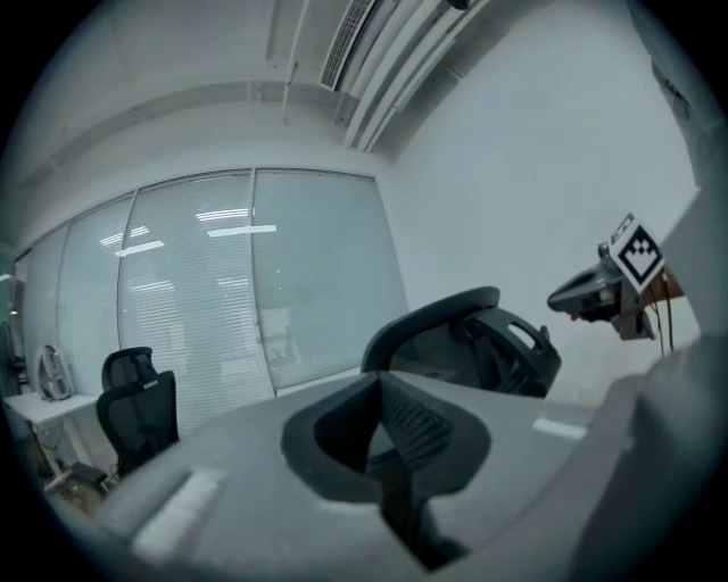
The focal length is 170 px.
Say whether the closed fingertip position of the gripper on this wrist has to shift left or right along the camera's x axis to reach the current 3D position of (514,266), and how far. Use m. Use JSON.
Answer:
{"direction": "right", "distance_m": 0.831}

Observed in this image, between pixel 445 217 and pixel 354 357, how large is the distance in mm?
1233

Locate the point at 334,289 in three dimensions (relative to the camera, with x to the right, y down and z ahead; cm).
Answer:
(-24.4, 0.1, 115.0)

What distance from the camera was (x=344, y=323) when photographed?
3.724ft

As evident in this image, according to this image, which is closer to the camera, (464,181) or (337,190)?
(464,181)

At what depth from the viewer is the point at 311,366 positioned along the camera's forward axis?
3.259 ft

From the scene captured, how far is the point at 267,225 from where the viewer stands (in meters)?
1.018

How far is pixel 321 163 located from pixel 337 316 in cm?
129.4

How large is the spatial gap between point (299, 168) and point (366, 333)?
1.407m

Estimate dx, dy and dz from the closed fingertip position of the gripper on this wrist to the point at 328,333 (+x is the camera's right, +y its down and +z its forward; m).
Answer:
(-0.286, 0.237, 0.968)

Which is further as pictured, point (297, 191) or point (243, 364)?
point (297, 191)

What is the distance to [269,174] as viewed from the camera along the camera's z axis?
106.3 cm

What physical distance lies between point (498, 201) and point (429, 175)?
26.06 inches

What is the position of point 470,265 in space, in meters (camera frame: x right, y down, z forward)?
(0.692, -0.166, 1.096)

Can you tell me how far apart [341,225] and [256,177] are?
0.768 metres

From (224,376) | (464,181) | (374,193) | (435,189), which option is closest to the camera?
(224,376)

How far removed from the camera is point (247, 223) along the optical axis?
0.958 meters

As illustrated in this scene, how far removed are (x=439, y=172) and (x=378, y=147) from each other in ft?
2.974

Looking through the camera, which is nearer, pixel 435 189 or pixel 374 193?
pixel 435 189

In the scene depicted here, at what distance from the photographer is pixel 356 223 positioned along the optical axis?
1313mm

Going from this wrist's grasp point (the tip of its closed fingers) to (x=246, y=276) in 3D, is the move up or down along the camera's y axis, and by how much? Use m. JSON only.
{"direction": "up", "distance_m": 0.129}

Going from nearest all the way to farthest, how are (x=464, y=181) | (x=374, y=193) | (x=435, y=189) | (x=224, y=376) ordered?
(x=224, y=376) → (x=464, y=181) → (x=435, y=189) → (x=374, y=193)

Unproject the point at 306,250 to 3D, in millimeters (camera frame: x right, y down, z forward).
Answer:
(-437, -262, 1109)

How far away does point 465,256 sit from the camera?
3.663 ft

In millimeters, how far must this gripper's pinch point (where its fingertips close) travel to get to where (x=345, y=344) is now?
1067

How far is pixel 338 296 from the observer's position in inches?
45.30

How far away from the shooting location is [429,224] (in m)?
1.359
